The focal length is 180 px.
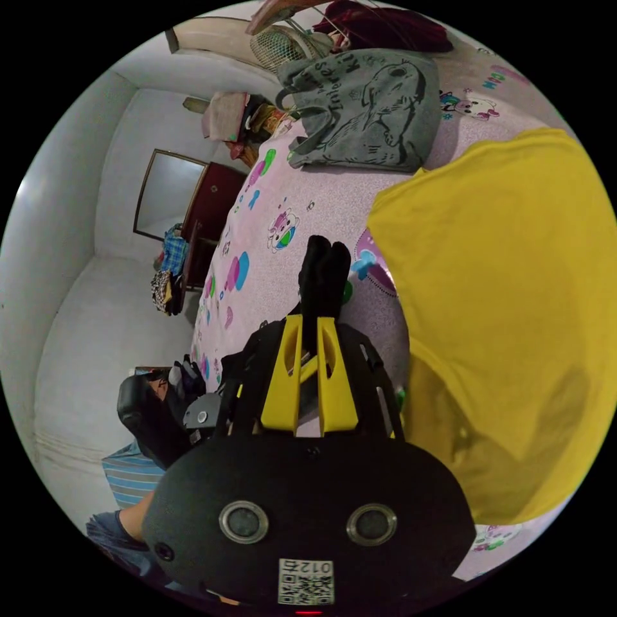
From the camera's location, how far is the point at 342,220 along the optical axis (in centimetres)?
31.8

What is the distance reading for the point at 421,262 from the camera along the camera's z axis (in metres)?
0.147

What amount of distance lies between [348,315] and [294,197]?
37.7cm

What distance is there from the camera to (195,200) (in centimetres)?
245.1

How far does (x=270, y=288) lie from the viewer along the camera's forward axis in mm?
491

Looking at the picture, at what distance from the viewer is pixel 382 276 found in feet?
0.841

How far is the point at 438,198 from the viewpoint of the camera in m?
0.115

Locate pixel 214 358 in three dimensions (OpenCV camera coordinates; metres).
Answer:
(-0.497, 0.234, 0.888)

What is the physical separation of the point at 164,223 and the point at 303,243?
4398mm

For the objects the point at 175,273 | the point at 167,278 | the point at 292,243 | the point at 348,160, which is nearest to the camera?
the point at 348,160

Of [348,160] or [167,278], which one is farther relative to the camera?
[167,278]

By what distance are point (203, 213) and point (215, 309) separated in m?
2.827

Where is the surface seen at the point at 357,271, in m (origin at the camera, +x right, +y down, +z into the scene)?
(0.084, -0.072, 0.291)

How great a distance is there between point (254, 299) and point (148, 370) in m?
1.992

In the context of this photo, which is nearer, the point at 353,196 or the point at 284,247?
the point at 353,196

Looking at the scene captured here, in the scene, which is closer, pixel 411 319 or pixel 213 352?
pixel 411 319

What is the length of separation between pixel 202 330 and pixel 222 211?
2.677 metres

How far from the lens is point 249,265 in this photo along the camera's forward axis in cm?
61.2

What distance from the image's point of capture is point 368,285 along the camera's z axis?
27.4 cm

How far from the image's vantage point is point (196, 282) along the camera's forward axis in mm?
2680

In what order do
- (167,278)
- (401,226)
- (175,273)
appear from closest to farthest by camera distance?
(401,226) < (167,278) < (175,273)

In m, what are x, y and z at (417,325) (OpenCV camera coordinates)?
(0.115, 0.011, 0.168)

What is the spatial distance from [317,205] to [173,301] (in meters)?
2.421
